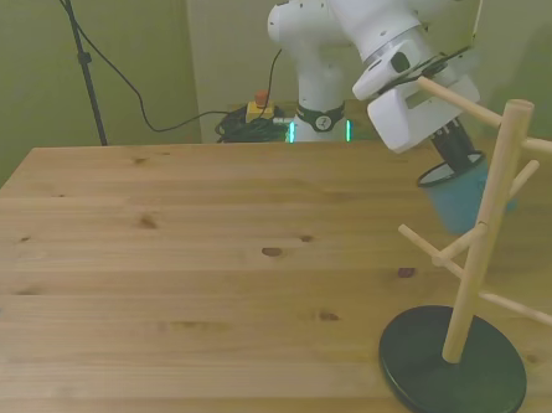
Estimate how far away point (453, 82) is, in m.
0.659
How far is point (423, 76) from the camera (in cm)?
61.4
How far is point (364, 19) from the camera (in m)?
0.615
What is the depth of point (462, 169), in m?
0.634
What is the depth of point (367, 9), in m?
0.610
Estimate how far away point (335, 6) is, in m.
0.639
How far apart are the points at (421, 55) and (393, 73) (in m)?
0.058
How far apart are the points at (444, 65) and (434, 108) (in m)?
0.087
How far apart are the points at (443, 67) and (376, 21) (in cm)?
12.2
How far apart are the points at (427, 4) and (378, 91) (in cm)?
15.2
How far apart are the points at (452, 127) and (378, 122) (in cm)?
11.2
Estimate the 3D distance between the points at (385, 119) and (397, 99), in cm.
2.8
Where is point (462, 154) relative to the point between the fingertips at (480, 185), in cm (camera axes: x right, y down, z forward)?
-3.2, -4.0, -1.6
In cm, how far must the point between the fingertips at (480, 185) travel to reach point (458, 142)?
6.6
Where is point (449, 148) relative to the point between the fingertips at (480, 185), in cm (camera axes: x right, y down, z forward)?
-4.5, -4.8, -1.1
